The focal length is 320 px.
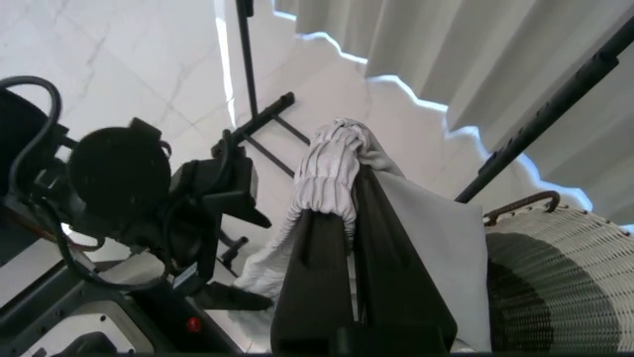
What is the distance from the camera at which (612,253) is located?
0.624 meters

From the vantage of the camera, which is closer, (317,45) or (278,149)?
(278,149)

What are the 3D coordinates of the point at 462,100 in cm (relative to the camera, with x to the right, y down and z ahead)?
(55.7, -29.1, 118.9)

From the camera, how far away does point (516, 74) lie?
1010mm

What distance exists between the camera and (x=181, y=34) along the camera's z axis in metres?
1.451

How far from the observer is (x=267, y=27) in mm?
1521

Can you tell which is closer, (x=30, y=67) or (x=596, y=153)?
(x=596, y=153)

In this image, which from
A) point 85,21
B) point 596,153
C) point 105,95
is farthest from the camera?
point 85,21

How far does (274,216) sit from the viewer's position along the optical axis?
3.437ft

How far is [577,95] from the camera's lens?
43.9cm

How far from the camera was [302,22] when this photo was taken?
4.818 ft

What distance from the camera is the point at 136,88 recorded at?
4.152 ft

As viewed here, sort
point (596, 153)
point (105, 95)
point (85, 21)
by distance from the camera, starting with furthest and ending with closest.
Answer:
point (85, 21) → point (105, 95) → point (596, 153)

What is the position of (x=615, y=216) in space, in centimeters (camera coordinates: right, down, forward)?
(102.1, 13.0, 105.9)

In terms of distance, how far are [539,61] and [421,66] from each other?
408 millimetres

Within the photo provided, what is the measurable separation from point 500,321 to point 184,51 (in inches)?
60.82

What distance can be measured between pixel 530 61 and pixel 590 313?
710mm

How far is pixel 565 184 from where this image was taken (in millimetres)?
1143

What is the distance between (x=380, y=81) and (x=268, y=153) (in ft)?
2.009

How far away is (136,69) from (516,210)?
4.672 ft

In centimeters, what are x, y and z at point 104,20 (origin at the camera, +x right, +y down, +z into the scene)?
(-96.0, -72.6, 145.2)

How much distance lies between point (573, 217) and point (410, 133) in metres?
0.718

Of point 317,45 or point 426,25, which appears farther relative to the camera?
point 317,45
